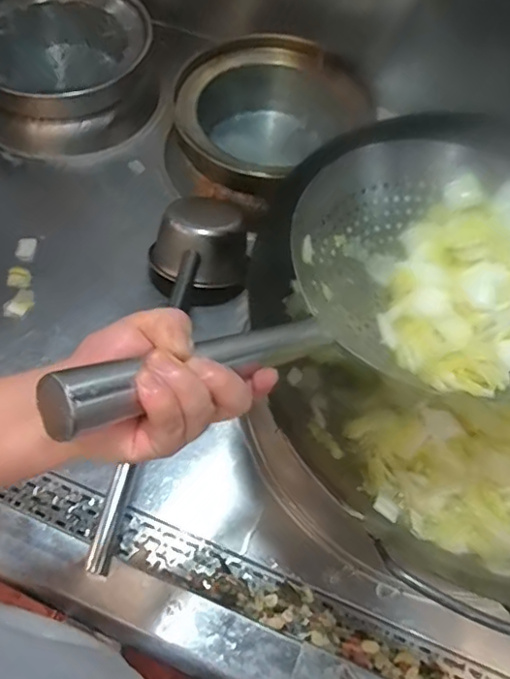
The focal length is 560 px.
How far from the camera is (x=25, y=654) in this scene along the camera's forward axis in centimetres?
28.7

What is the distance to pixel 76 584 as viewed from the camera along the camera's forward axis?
0.60m

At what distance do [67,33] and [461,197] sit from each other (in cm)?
78.0

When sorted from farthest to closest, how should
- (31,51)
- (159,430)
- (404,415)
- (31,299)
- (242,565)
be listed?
1. (31,51)
2. (31,299)
3. (242,565)
4. (404,415)
5. (159,430)

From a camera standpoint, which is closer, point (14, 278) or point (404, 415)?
point (404, 415)

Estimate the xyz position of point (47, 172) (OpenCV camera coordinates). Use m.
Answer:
(-0.371, -0.296, 0.972)

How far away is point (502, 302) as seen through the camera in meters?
0.49

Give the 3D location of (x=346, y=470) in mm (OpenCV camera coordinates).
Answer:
(90, 132, 567)

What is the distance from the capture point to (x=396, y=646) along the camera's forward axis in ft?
2.18

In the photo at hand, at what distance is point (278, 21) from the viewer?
48.37 inches

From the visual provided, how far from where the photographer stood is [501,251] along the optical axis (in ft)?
1.75

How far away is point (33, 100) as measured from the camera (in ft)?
3.06

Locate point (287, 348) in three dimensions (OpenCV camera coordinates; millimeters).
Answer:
(22, 7, 406)

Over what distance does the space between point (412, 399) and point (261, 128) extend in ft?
2.00

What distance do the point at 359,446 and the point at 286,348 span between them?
0.734 feet

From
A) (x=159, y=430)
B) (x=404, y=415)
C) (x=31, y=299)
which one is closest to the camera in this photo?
(x=159, y=430)

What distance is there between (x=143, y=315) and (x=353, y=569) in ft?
1.67

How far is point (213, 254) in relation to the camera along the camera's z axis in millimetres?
829

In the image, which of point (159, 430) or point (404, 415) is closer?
point (159, 430)

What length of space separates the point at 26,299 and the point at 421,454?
613mm

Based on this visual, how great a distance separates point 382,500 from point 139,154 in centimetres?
76.3

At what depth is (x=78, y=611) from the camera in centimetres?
60.1
